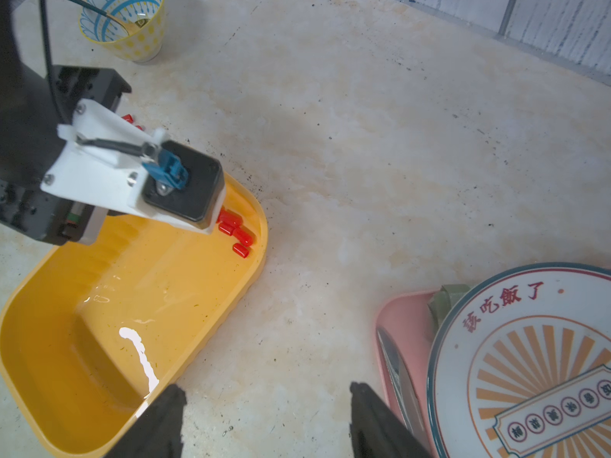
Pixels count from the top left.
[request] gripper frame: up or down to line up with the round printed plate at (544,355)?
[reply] Down.
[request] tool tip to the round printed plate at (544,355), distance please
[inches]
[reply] 9.6 in.
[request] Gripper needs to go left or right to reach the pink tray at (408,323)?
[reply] Right.
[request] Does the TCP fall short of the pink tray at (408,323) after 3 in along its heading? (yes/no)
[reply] Yes.
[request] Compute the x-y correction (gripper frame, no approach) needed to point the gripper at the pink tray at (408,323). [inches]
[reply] Right by 4.9 in and down by 3.1 in.
